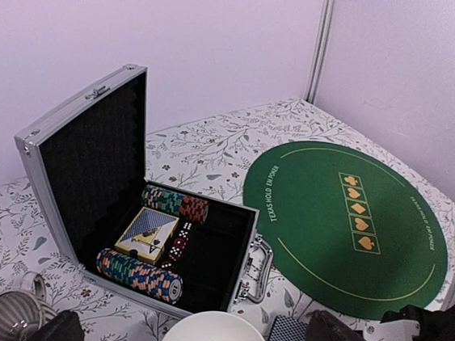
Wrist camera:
As the camera sees it, are both 'the gripper isn't left of the grey ribbed mug' and 'the grey ribbed mug isn't right of the gripper' true?
(a) yes (b) no
a
Which side of the grey ribbed mug do I put my fingers on to slide it closer to the gripper, left or right, in the camera view?
(a) left (b) right
a
